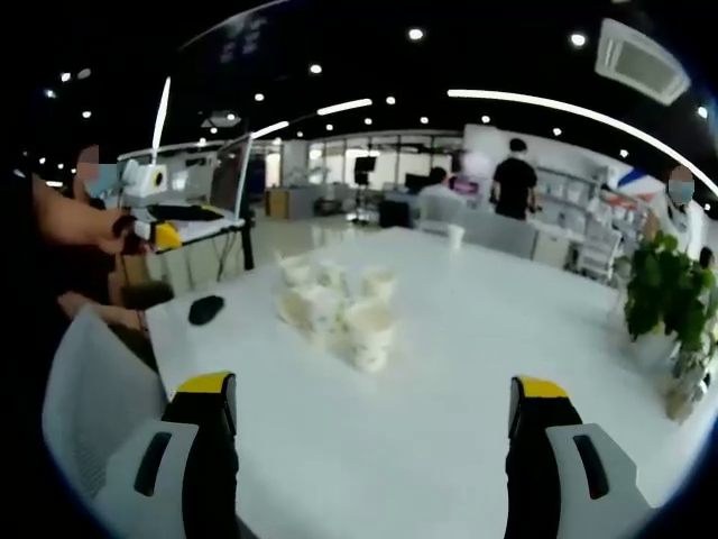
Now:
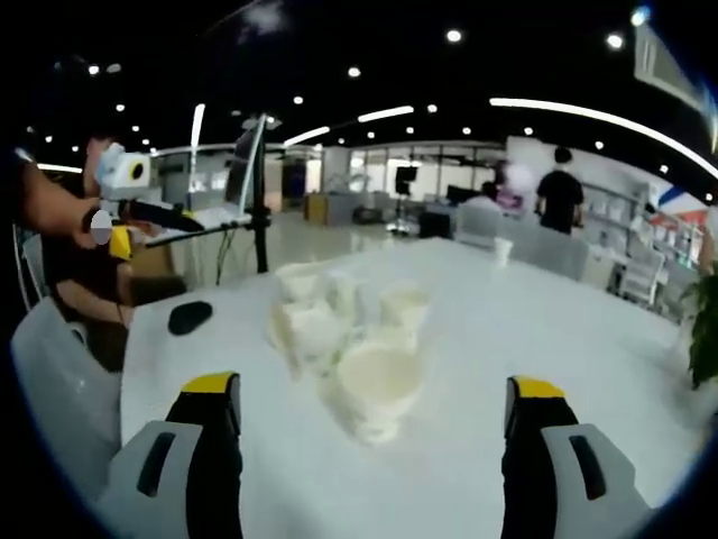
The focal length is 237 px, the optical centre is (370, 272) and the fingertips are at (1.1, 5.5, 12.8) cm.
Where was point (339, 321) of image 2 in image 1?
[335, 294]
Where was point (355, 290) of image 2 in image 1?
[340, 274]
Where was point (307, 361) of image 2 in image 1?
[321, 321]
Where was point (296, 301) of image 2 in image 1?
[297, 285]
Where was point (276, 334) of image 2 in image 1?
[286, 311]
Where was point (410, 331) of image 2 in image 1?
[384, 299]
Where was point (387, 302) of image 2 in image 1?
[368, 281]
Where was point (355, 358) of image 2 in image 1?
[355, 312]
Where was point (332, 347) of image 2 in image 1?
[334, 311]
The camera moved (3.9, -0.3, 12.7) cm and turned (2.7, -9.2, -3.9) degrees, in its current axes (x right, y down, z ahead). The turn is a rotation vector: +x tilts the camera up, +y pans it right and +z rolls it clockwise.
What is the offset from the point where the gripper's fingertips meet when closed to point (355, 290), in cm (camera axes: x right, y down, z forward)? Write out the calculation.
Same point in image 1: (340, 274)
Lens distortion: small
With the camera's turn undone = (340, 274) rotated by (-2.7, 9.2, 3.9) degrees = (378, 284)
Disparity in x = 378 - 355 = 23 px
Pixels from centre = 378 - 370 = 8 px
Depth = (focal length * move right - pixels from centre * move ahead) / disparity = (237 * 3.9 - 8 * 12.7) / 23 = (924.3 - 101.6) / 23 = 822.7 / 23 = 35.8 cm
Right of the camera = (x - centre x) * depth / focal length = (355 - 370) * 35.8 / 237 = -2.3 cm
Down from the camera = (y - centre y) * depth / focal length = (290 - 272) * 35.8 / 237 = 2.7 cm
Offset = (right, down, depth) - fingertips = (-2.3, 2.7, 35.8) - (1.1, 5.5, 12.8) = (-3.4, -2.8, 23.0) cm
Between the fingers? no
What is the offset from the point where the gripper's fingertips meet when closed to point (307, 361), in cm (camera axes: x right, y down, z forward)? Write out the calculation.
Same point in image 1: (321, 321)
Lens distortion: small
With the camera's turn undone = (321, 321) rotated by (-2.7, 9.2, 3.9) degrees = (356, 329)
Disparity in x = 356 - 307 = 49 px
Pixels from centre = 356 - 370 = -14 px
Depth = (focal length * move right - pixels from centre * move ahead) / disparity = (237 * 3.9 - (-14) * 12.7) / 49 = (924.3 - (-177.8)) / 49 = 1102.1 / 49 = 22.5 cm
Right of the camera ~ -6.3 cm
Down from the camera ~ 9.0 cm
Offset = (right, down, depth) - fingertips = (-6.3, 9.0, 22.5) - (1.1, 5.5, 12.8) = (-7.4, 3.5, 9.7) cm
Between the fingers? no
